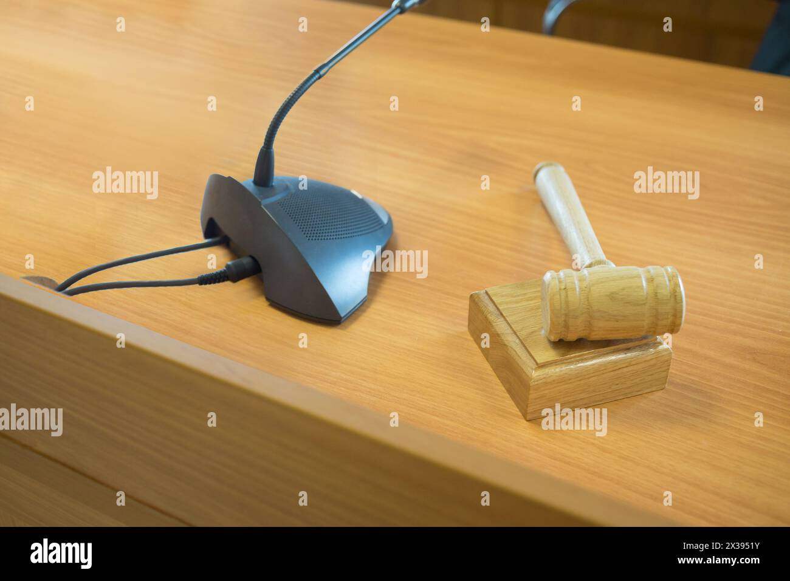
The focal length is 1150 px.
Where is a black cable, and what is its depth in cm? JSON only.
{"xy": [202, 280], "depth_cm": 83.8}
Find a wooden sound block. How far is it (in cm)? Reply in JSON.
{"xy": [559, 359], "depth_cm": 73.8}
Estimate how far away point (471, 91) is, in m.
1.17
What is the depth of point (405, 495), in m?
0.63
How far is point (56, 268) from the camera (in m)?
0.86
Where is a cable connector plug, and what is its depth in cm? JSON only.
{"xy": [232, 272], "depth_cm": 83.7}
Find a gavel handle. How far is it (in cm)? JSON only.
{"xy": [568, 213], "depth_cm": 90.1}
